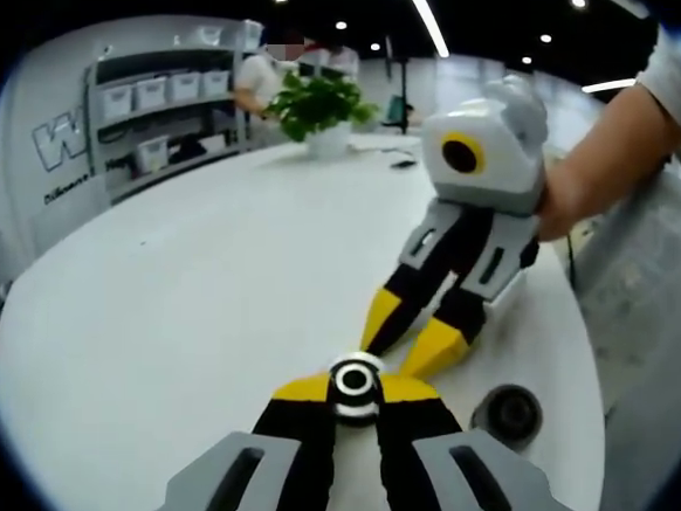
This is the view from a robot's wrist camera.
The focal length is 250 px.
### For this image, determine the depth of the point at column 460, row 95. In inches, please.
Maybe 149.6 in.

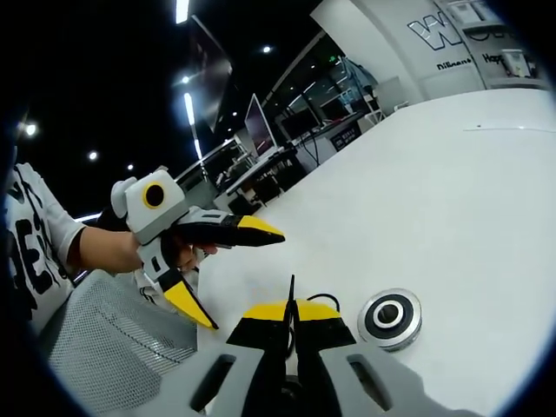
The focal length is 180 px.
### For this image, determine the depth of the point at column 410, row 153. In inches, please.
Maybe 11.0 in.

